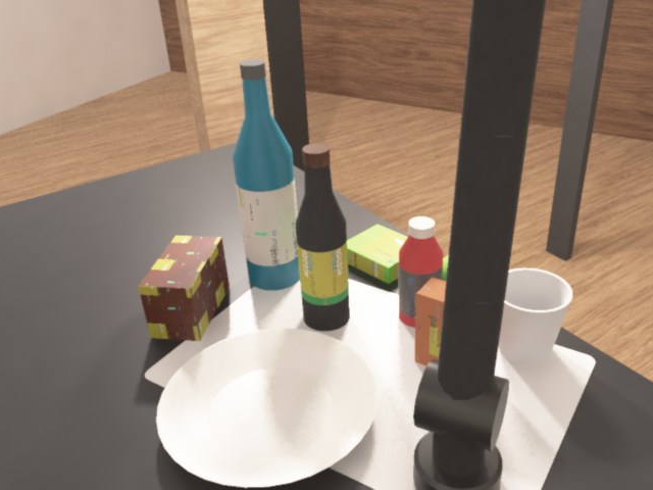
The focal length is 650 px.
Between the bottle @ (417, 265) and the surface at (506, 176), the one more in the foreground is the surface at (506, 176).
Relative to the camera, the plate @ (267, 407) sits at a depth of 693 mm.
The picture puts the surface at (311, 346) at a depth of 758 mm.
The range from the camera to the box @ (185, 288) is 764 mm.
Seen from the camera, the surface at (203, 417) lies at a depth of 685 mm.
